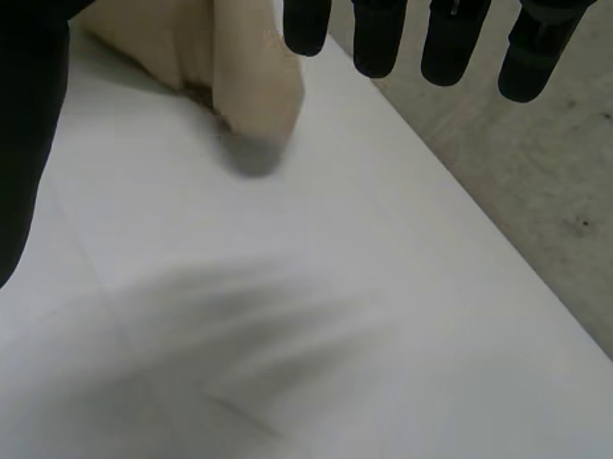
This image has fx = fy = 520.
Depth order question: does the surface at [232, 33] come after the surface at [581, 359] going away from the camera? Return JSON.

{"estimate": false}

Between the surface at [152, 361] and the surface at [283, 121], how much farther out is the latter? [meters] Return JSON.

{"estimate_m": 0.179}

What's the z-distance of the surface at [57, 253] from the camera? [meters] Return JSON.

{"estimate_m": 0.234}

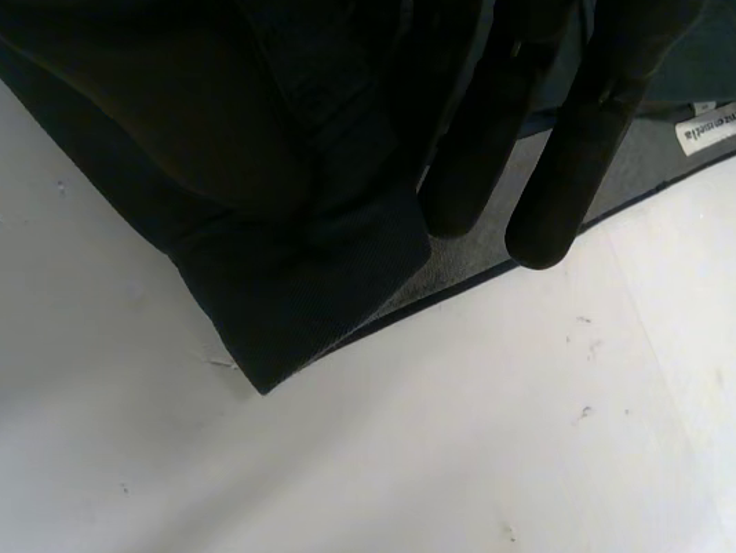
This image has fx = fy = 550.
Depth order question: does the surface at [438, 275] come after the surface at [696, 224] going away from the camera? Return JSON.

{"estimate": false}

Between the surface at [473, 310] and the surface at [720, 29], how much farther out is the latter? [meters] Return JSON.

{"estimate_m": 0.064}

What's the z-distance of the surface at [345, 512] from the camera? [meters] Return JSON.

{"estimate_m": 0.147}

